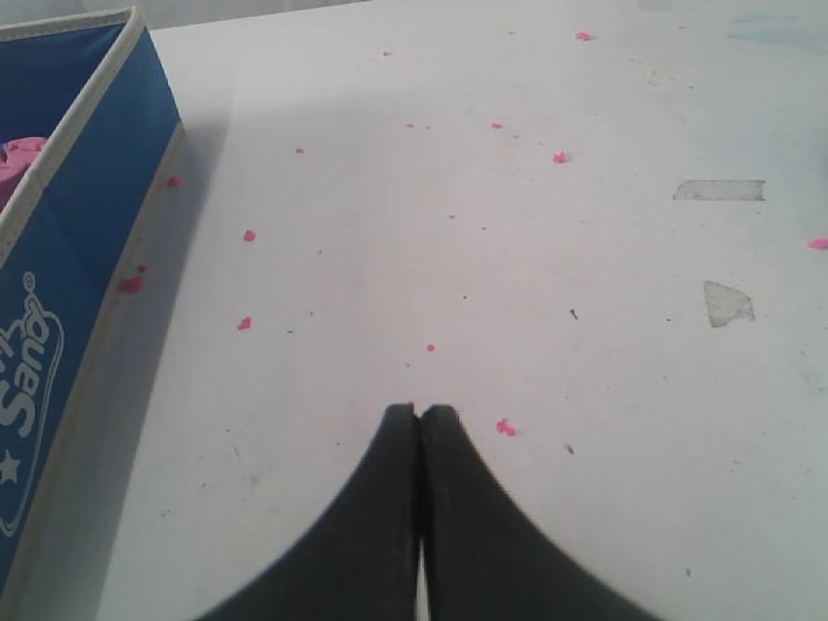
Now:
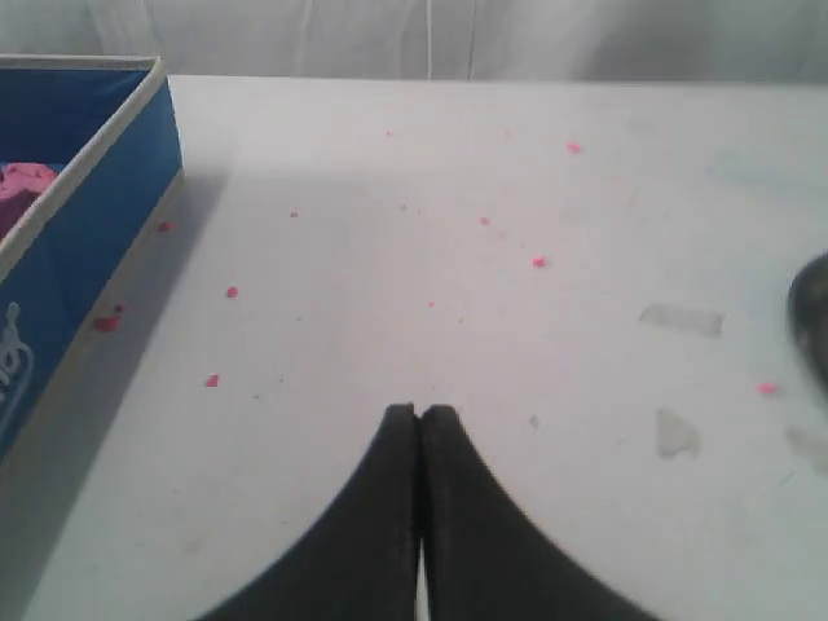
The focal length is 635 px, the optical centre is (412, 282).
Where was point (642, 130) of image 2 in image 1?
[655, 0]
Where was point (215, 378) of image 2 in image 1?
[247, 320]
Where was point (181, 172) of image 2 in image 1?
[181, 125]
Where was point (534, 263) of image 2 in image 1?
[554, 160]
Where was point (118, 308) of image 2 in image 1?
[141, 268]
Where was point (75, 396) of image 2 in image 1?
[113, 358]
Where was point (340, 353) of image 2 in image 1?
[366, 280]
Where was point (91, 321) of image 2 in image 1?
[116, 284]
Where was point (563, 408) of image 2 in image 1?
[601, 299]
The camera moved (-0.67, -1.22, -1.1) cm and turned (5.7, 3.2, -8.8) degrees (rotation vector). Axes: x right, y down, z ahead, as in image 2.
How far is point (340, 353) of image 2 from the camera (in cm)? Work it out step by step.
In image 1: (366, 280)
Lens distortion: small
With the camera's turn undone = (366, 280) rotated by (-5.7, -3.2, 8.8) degrees = (326, 333)
Disparity in y = 333 - 353 = -20 px
Pixels from centre = 333 - 282 = 51 px
Depth = (focal length * move down - pixels from centre * move ahead) / disparity = (635 * (-1.22) - 51 * (-1.1)) / (-20) = (-774.7 - (-56.1)) / (-20) = -718.6 / (-20) = 35.9 cm
